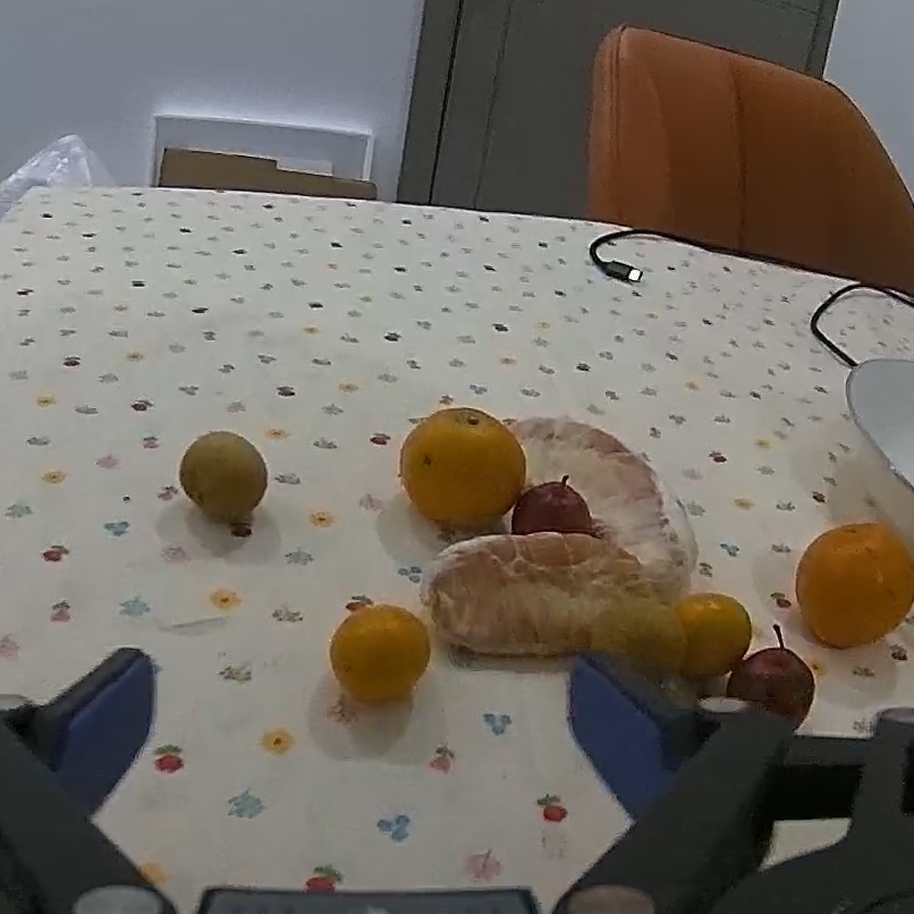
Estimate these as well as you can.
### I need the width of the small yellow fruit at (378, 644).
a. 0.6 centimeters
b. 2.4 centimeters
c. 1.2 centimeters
b

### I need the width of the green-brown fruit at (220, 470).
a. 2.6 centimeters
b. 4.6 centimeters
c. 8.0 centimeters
a

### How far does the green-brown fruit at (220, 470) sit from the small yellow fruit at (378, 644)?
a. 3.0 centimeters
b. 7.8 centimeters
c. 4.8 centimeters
b

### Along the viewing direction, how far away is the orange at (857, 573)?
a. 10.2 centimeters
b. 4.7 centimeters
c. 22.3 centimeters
c

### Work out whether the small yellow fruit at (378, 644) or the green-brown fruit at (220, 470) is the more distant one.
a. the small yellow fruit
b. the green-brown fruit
b

